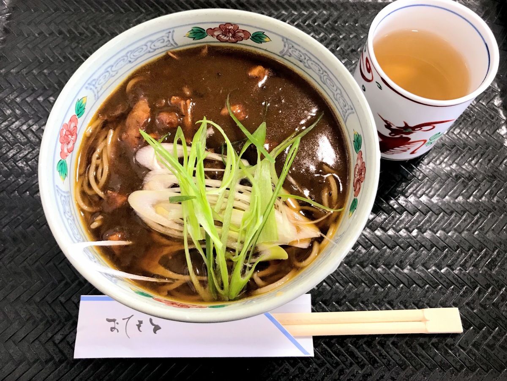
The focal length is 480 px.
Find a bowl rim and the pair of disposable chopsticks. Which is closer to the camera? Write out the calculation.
Bowl rim: at (253, 305), depth ≈ 21.6 cm
Pair of disposable chopsticks: at (372, 321), depth ≈ 28.0 cm
Depths: 21.6 < 28.0
Closer to the camera: bowl rim
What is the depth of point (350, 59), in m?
0.336
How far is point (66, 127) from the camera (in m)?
0.250
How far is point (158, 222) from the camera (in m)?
0.256
